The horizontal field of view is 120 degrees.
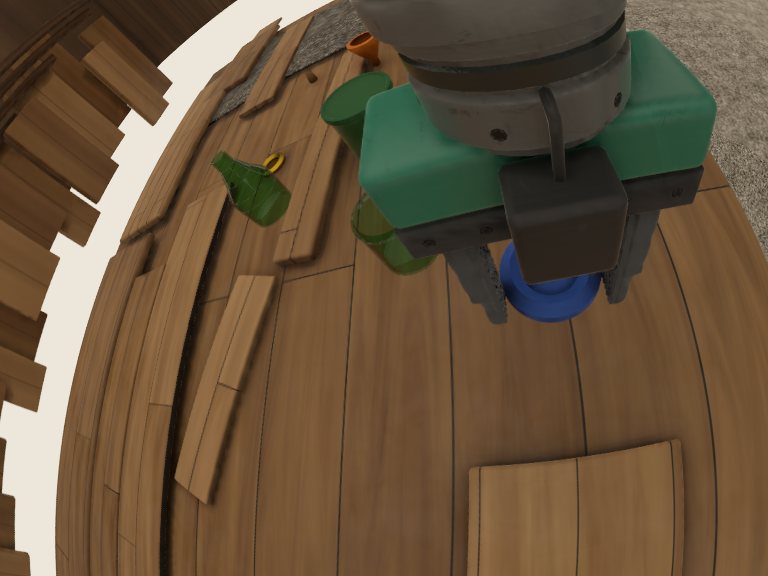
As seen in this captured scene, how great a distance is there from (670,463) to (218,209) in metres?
0.776

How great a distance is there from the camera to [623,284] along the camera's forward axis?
0.562 ft

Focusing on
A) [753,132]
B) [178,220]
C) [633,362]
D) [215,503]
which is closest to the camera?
[633,362]

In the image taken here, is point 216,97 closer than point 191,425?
No

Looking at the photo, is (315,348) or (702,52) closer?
(315,348)

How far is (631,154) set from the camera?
0.269ft

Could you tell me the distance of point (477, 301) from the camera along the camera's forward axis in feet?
0.636

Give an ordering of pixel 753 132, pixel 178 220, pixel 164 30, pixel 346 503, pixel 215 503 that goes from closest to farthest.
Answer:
pixel 346 503
pixel 215 503
pixel 178 220
pixel 753 132
pixel 164 30

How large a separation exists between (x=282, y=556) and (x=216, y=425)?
19.7 cm

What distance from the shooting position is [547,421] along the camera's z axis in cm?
28.3

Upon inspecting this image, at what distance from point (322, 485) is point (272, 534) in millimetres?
98

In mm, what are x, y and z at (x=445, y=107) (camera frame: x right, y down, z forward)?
(15, -43, 79)

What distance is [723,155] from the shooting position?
35.95 inches

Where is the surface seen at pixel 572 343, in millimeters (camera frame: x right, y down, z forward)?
(172, 51, 301)

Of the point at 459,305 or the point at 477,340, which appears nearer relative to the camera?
the point at 477,340

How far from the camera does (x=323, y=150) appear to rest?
584mm

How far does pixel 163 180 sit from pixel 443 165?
3.612 ft

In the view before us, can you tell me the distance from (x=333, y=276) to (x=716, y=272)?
1.464 ft

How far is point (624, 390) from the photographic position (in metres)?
0.261

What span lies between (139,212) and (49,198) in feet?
2.197

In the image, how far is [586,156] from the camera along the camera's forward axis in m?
0.080

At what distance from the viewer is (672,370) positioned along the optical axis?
24.5 cm

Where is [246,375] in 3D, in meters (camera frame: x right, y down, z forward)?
(-0.188, 0.119, 0.465)
